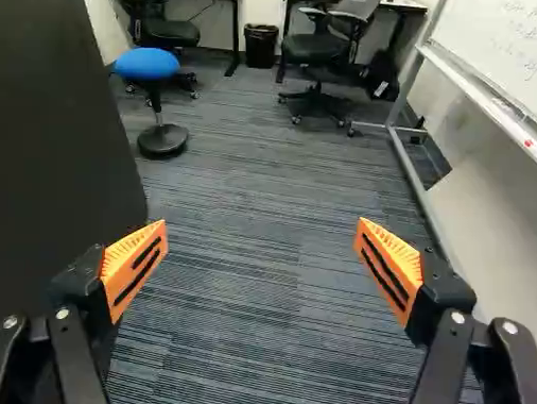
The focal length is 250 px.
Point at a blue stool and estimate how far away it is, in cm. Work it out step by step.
Location: (145, 67)
Endpoints: (139, 47), (174, 152)
Span in the image = sqrt((174 - 139)**2 + (152 - 47)**2) = 111 px
True span ~ 59.2 cm
Depth = focal length * true span / span in the image = 250 * 59.2 / 111 = 133.3 cm
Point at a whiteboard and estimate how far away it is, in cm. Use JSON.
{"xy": [512, 21], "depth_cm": 88.2}
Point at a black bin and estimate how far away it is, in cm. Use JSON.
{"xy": [261, 35], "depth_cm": 267.8}
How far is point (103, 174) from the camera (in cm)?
76.3
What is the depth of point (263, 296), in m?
0.999
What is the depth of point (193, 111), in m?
2.071
